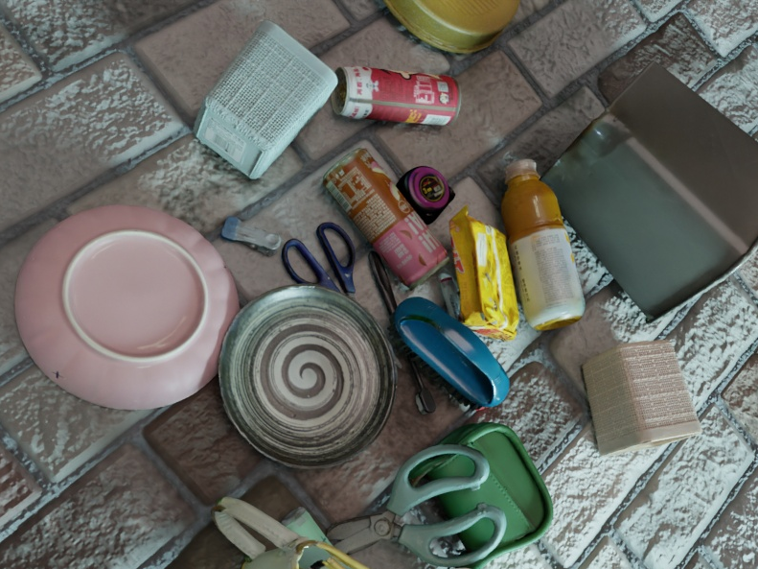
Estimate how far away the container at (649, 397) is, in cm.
97.7
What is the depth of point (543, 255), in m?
0.944
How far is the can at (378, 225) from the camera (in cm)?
90.5
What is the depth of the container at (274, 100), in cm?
85.8
